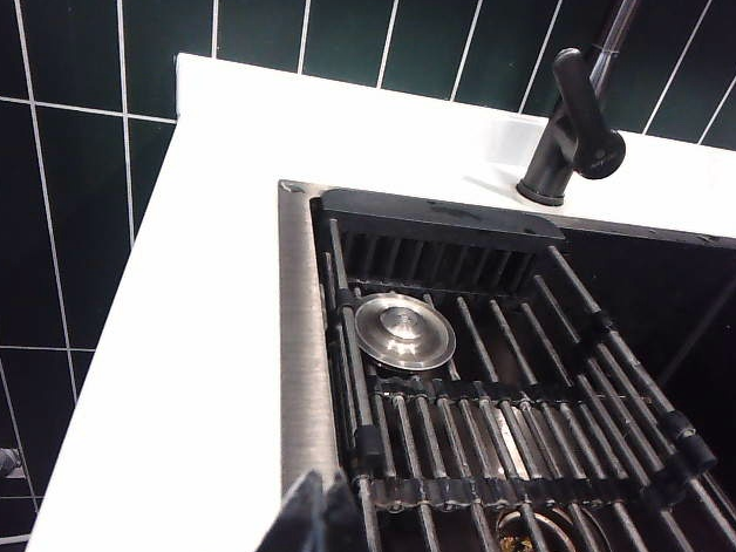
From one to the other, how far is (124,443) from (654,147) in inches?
23.94

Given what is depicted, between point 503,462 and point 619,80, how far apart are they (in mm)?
436

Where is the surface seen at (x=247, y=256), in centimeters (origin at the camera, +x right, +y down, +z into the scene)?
(-7.7, -1.3, 34.2)

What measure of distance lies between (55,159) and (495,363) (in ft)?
1.46

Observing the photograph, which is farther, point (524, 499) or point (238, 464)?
point (524, 499)

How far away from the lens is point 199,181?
0.41 m

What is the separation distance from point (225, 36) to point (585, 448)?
0.44 m

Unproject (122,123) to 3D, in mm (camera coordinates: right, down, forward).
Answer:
(-228, -142, 502)

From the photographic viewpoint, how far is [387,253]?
0.44 m

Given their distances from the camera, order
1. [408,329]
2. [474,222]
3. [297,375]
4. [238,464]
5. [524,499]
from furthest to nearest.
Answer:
[474,222] > [408,329] > [524,499] > [297,375] > [238,464]

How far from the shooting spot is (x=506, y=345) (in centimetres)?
44.7

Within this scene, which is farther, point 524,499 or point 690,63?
point 690,63

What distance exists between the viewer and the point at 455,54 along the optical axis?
517 millimetres

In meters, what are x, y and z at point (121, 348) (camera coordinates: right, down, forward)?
(-0.118, 0.035, 0.259)

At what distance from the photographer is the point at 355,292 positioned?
0.45 m

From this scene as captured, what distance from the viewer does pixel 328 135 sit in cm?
53.5

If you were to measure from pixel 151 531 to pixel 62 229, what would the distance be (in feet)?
1.49

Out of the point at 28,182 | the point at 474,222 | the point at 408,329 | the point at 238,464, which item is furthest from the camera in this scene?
the point at 28,182

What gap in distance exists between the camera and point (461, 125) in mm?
549

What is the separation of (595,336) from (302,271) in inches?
8.50

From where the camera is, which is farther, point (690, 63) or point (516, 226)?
point (690, 63)

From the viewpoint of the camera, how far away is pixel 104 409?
229 millimetres

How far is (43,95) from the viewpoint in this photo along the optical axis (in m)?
0.48
